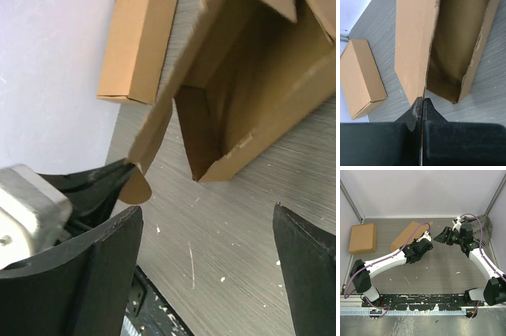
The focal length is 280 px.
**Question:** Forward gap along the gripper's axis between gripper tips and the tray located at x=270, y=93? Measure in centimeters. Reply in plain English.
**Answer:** About 25.2 centimetres.

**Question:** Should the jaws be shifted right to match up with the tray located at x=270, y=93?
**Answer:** Yes

